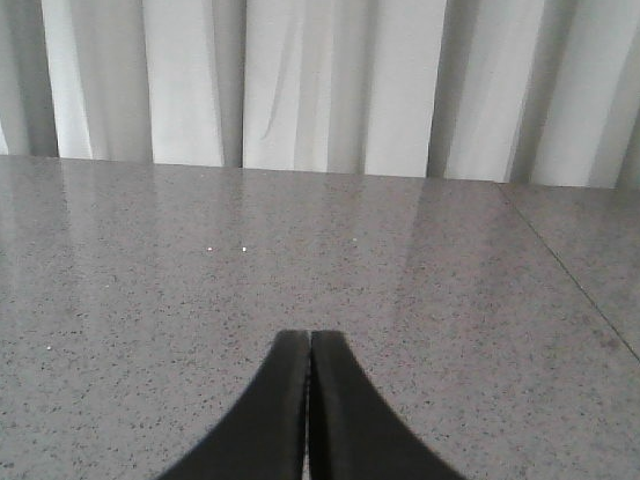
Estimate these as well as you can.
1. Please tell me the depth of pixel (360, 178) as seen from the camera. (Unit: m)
0.828m
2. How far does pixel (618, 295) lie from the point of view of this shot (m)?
0.602m
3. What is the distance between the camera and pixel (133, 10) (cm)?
75.0cm
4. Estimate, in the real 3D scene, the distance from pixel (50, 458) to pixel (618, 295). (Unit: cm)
54.3cm
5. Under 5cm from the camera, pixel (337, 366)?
No
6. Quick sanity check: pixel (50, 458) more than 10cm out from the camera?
Yes
